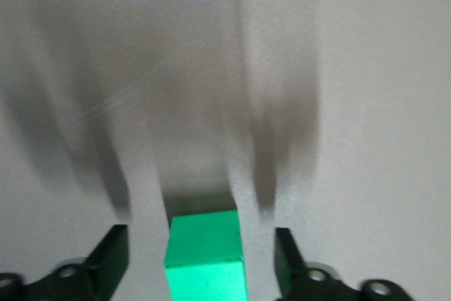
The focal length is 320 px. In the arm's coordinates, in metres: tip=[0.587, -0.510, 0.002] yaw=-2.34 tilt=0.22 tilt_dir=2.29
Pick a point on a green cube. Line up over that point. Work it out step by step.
Green cube: at (205, 270)
Where the gripper would land: (201, 252)
Error right in the image ≈ 0.005 m
Error up in the image ≈ 0.019 m (measured in the arm's xy plane; from this camera angle, the point appears below the landing spot)
Image right, in the arm's axes = (cos(yaw), sin(yaw)) = (cos(-2.34), sin(-2.34)) = (-0.696, -0.718)
Image up, in the arm's axes = (-sin(yaw), cos(yaw)) = (0.718, -0.696)
Move = error right × image right + error up × image up = 0.005 × (-0.696, -0.718) + 0.019 × (0.718, -0.696) = (0.010, -0.017) m
New position = tip + move = (0.587, -0.510) + (0.010, -0.017) = (0.597, -0.527) m
Distance to move = √(0.010² + (-0.017)²) = 0.01972 m
Lined up already (within 0.02 m)? 0.01972 < 0.02, so yes
